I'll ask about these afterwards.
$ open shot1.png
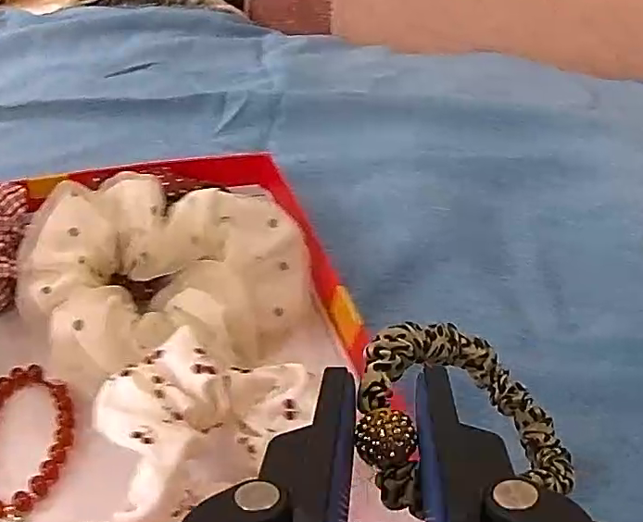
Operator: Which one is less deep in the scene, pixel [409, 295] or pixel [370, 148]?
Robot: Pixel [409, 295].
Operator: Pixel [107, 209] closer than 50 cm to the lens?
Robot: Yes.
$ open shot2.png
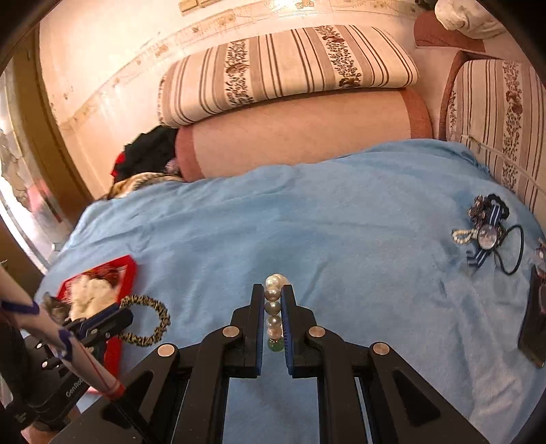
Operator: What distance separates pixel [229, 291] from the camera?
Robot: 26.8 cm.
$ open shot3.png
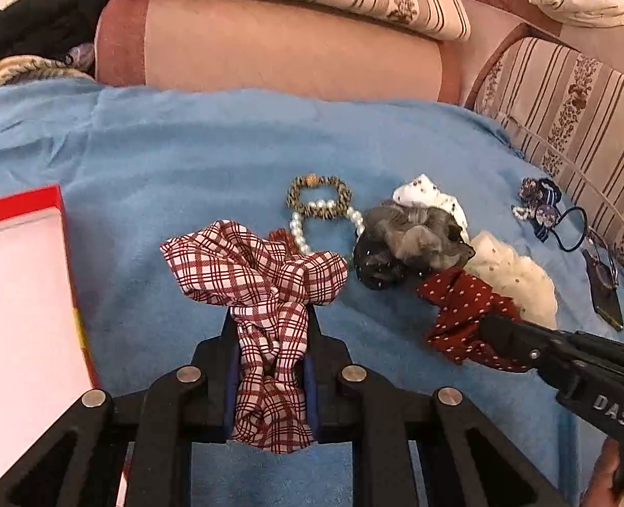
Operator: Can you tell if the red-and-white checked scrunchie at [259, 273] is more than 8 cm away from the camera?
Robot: Yes.
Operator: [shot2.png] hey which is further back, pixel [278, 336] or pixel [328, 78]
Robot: Pixel [328, 78].
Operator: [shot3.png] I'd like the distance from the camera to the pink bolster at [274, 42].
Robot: 45.8 cm.
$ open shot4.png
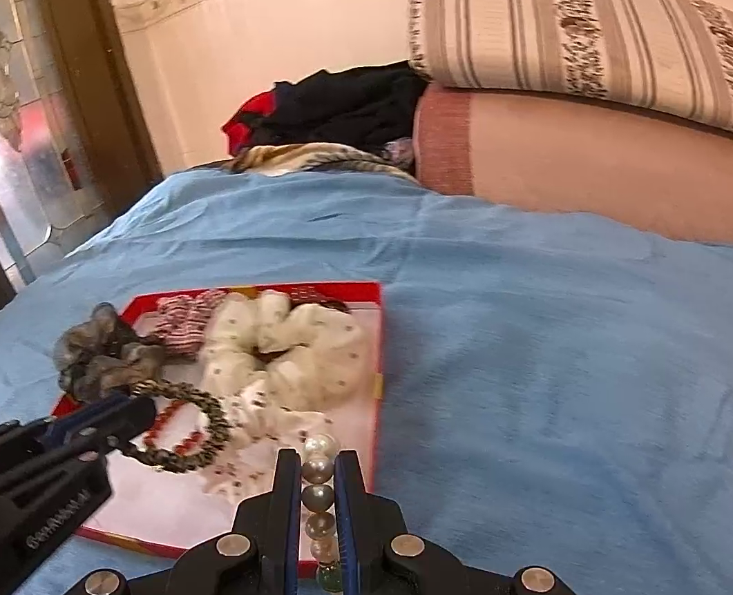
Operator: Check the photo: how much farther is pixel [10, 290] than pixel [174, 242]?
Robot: 18.2 cm.
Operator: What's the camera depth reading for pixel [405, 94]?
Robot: 74.8 cm.
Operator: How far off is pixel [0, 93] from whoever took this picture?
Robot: 66.4 cm.
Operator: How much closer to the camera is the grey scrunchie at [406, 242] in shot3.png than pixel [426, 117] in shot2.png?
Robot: 21.7 cm.
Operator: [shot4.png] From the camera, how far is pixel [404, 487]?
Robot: 24.7 cm.
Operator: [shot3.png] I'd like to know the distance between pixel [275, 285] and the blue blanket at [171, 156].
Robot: 23.7 cm.
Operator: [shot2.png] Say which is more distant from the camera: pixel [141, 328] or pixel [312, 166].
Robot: Pixel [312, 166].
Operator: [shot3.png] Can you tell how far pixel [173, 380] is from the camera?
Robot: 7.3 cm.
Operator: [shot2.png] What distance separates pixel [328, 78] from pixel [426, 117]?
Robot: 32.7 cm.
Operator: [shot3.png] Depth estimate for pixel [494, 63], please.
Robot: 60.1 cm.
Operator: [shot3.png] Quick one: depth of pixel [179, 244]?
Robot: 9.8 cm.
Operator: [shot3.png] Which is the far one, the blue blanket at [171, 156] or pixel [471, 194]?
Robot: Pixel [471, 194].
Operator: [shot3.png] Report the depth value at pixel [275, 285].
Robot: 11.0 cm.
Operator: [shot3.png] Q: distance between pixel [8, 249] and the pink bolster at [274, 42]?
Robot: 50.7 cm.
